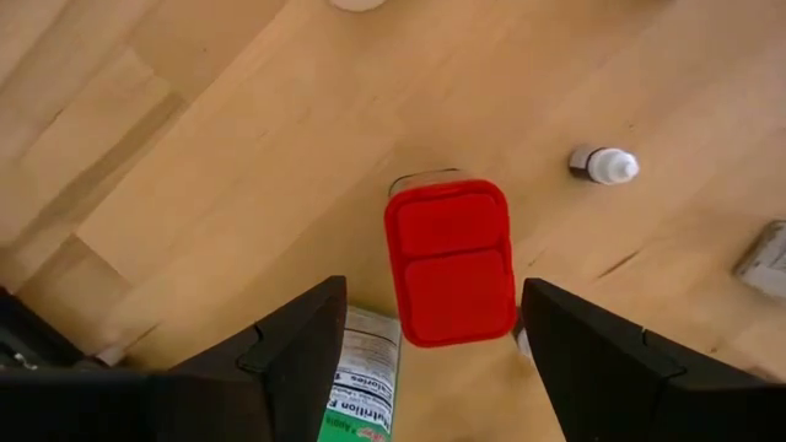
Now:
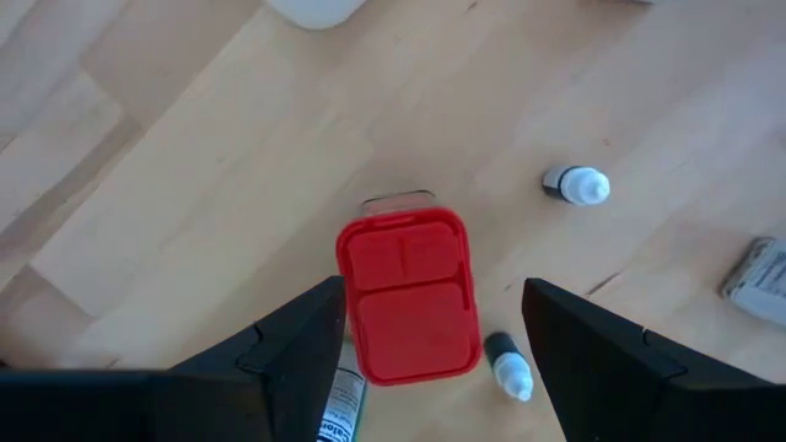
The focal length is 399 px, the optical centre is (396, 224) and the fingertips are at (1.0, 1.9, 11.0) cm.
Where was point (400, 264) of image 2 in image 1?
[446, 232]
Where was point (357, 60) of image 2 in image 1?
[393, 42]
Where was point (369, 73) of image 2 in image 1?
[404, 55]
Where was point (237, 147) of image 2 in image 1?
[276, 125]
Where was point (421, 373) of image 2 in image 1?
[460, 336]
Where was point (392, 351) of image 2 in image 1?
[435, 315]
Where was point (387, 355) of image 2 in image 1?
[430, 318]
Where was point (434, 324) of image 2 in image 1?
[475, 289]
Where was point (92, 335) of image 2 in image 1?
[133, 302]
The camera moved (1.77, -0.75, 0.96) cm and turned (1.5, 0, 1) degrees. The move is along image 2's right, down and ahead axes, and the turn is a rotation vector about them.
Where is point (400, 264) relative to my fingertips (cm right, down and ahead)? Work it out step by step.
Same point in image 1: (446, 232)
Lens distortion: small
Corrected for the turn = (446, 232) rotated by (-1.5, 0, -1) degrees = (446, 242)
Parallax in x = 446 − 400 = 46 px
Pixels from centre = 446 − 396 = 50 px
Depth = (focal length × move right − pixels from centre × move ahead) ÷ parallax = (399 × 1.77 − 50 × 0.96) ÷ 46 = (706.23 − 48) ÷ 46 = 658.23 ÷ 46 = 14.3 cm
Right of the camera = (x − centre x) × depth ÷ focal length = (400 − 396) × 14.3 ÷ 399 = 0.1 cm
Down from the camera = (y − centre y) × depth ÷ focal length = (264 − 224) × 14.3 ÷ 399 = 1.4 cm
Offset = (right, down, depth) − fingertips = (0.1, 1.4, 14.3) − (1.0, 1.9, 11.0) = (-0.9, -0.5, 3.3) cm
Would the fingertips close on that exact spot? no
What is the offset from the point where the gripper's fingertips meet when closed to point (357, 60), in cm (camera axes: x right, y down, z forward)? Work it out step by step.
Same point in image 1: (393, 42)
Lens distortion: small
Corrected for the turn = (393, 42) rotated by (-1.5, 0, -1) degrees = (390, 55)
Parallax in x = 390 − 357 = 33 px
Pixels from centre = 390 − 396 = -6 px
Depth = (focal length × move right − pixels from centre × move ahead) ÷ parallax = (399 × 1.77 − (-6) × 0.96) ÷ 33 = (706.23 − (-5.76)) ÷ 33 = 711.99 ÷ 33 = 21.6 cm
Right of the camera = (x − centre x) × depth ÷ focal length = (357 − 396) × 21.6 ÷ 399 = -2.1 cm
Down from the camera = (y − centre y) × depth ÷ focal length = (60 − 224) × 21.6 ÷ 399 = -8.9 cm
Offset = (right, down, depth) − fingertips = (-2.1, -8.9, 21.6) − (1.0, 1.9, 11.0) = (-3.1, -10.8, 10.6) cm
Would the fingertips close on that exact spot? no
